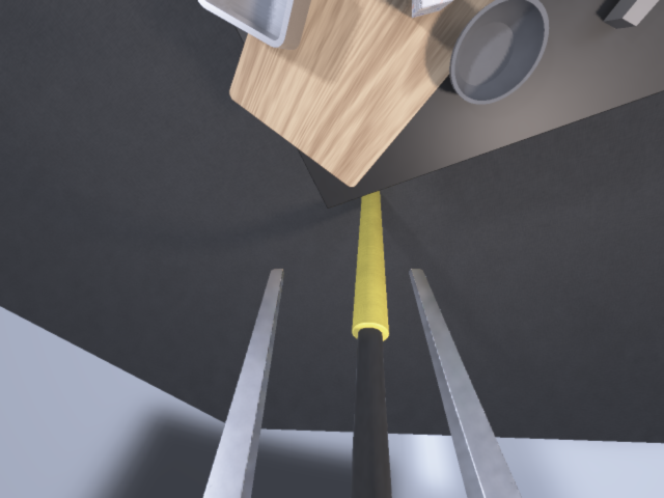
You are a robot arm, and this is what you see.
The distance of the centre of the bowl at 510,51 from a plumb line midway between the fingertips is 16.0 centimeters.
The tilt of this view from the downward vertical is 40 degrees.
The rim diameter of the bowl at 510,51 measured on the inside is 7.4 centimeters.
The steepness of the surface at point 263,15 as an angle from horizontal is 0 degrees.
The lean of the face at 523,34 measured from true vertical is 34 degrees.
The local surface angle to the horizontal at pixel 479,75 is 0 degrees.
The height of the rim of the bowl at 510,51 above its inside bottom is 2.9 centimeters.
